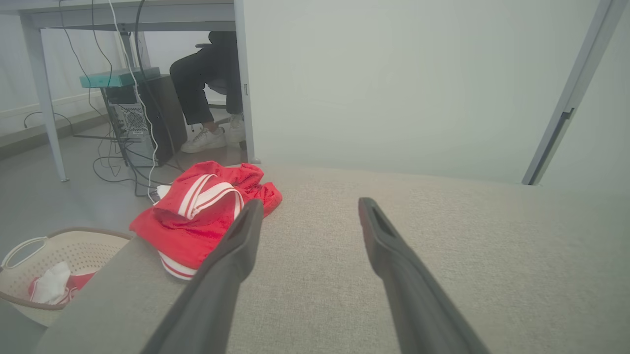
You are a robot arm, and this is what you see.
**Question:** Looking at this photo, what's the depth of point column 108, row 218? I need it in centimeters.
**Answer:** Roughly 101 centimeters.

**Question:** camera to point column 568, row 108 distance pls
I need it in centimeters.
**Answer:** Roughly 69 centimeters.

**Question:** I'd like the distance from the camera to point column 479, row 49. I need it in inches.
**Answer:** Roughly 26 inches.

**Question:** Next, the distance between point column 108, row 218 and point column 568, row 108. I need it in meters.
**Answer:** Roughly 1.72 meters.

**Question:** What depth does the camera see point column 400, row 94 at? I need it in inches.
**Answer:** Roughly 29 inches.

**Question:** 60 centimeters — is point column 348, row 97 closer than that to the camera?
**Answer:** No.

